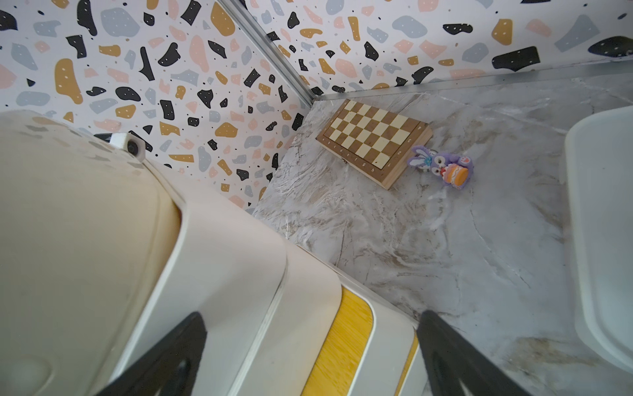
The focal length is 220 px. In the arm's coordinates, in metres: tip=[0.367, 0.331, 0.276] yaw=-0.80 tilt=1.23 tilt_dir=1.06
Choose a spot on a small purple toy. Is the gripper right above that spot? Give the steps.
Small purple toy: at (453, 167)
Where the gripper would land: (379, 342)
Gap right in the image ≈ 0.084 m
Gap up in the image ≈ 0.200 m
Image right, in the arm's axes = (cos(yaw), sin(yaw)) = (cos(-0.80), sin(-0.80)) = (0.697, -0.717)
Image up, in the arm's axes = (-sin(yaw), cos(yaw)) = (0.717, 0.697)
Move = gap right × image right + gap up × image up = 0.084 × (0.697, -0.717) + 0.200 × (0.717, 0.697) = (0.202, 0.079) m
Target = tip + move = (0.367, 0.331) + (0.202, 0.079) = (0.569, 0.410) m
Length of the move = √(0.202² + 0.079²) = 0.217 m
Lined up (within 0.02 m)? 0.217 ≥ 0.02, so no
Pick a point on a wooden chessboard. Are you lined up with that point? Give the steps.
Wooden chessboard: at (368, 135)
Where the gripper would land: (379, 342)
Gap right in the image ≈ -0.021 m
Gap up in the image ≈ 0.347 m
Image right, in the arm's axes = (cos(yaw), sin(yaw)) = (cos(-0.80), sin(-0.80)) = (0.697, -0.717)
Image up, in the arm's axes = (-sin(yaw), cos(yaw)) = (0.717, 0.697)
Move = gap right × image right + gap up × image up = -0.021 × (0.697, -0.717) + 0.347 × (0.717, 0.697) = (0.234, 0.257) m
Target = tip + move = (0.367, 0.331) + (0.234, 0.257) = (0.601, 0.588) m
Length of the move = √(0.234² + 0.257²) = 0.348 m
Lined up (within 0.02 m)? 0.348 ≥ 0.02, so no
